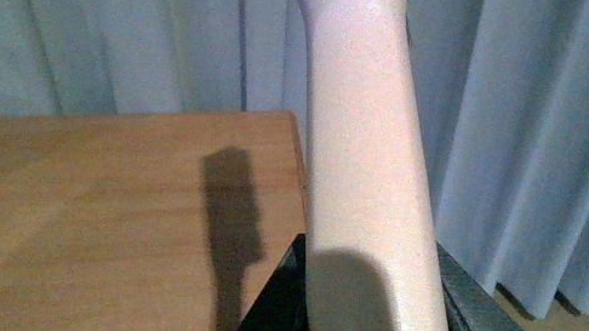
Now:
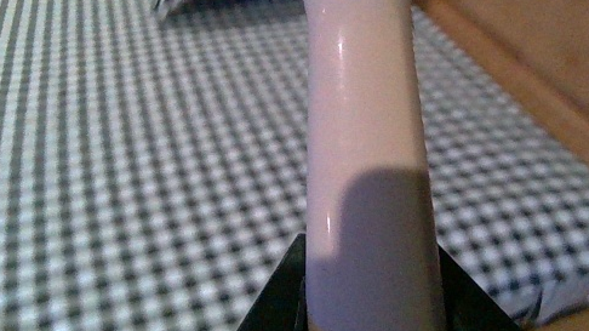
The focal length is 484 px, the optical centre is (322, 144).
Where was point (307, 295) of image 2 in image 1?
on the gripper
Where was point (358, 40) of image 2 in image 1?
moved
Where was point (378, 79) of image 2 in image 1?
moved
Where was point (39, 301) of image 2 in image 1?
out of view
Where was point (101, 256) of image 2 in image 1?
out of view
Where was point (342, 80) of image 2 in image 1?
moved
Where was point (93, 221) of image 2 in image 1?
out of view
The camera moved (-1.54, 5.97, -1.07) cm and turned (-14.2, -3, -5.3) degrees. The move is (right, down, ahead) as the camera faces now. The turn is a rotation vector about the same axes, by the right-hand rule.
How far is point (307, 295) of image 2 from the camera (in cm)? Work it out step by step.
Match in image 1: it moves with the camera, so can't triangulate
Depth ≈ 8.1 cm
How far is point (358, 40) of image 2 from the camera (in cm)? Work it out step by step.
Match in image 1: it moved, so can't triangulate
Depth ≈ 9.6 cm
